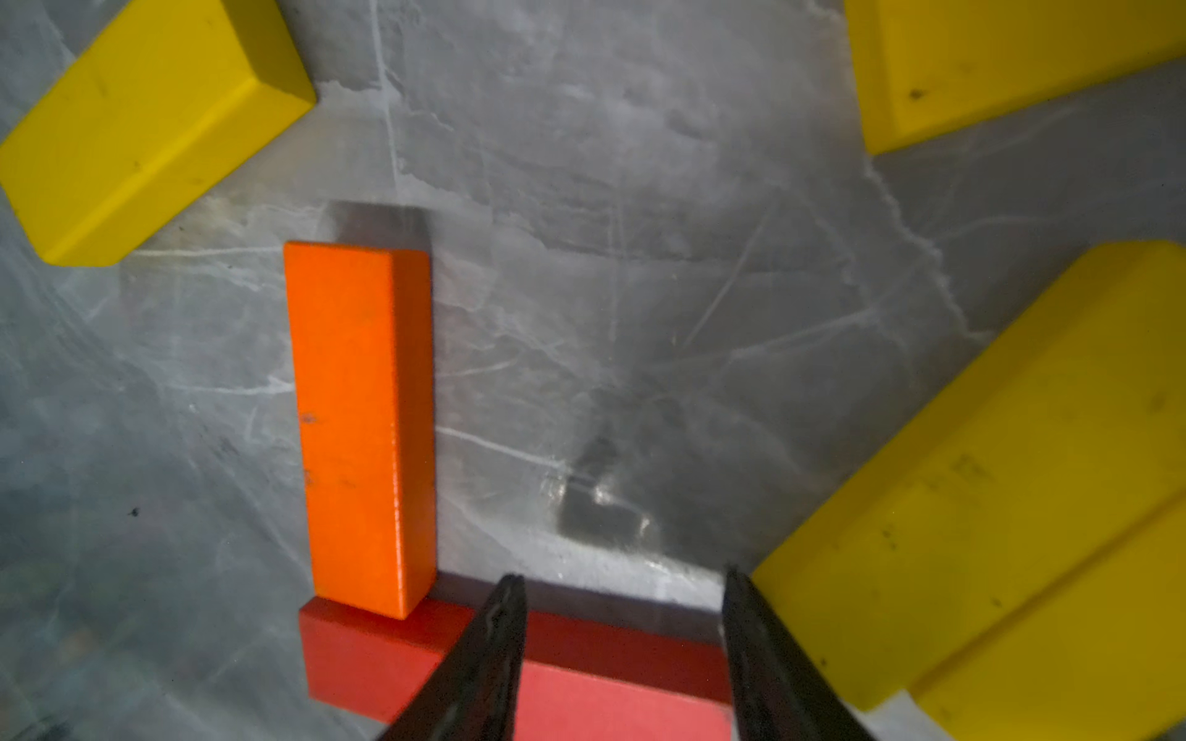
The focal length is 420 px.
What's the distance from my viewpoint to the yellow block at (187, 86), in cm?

9.2

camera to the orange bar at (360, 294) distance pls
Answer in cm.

9.3

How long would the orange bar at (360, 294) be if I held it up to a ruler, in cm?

8.8

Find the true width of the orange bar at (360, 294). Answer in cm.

3.2

